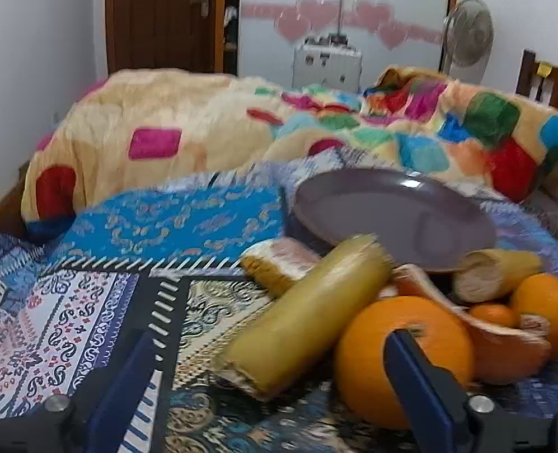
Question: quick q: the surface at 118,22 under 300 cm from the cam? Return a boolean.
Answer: True

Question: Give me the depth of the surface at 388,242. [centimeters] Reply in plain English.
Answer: The depth of the surface at 388,242 is 27.9 cm.

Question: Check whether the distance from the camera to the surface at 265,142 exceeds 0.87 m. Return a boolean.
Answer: False

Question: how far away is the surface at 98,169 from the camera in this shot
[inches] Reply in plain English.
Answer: In this image, the depth of the surface at 98,169 is roughly 22.3 in.

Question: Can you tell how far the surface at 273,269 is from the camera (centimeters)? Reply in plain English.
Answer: The distance from the camera to the surface at 273,269 is 22.6 cm.

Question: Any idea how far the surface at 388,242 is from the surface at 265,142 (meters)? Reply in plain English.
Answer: The surface at 388,242 and the surface at 265,142 are 0.370 m apart.

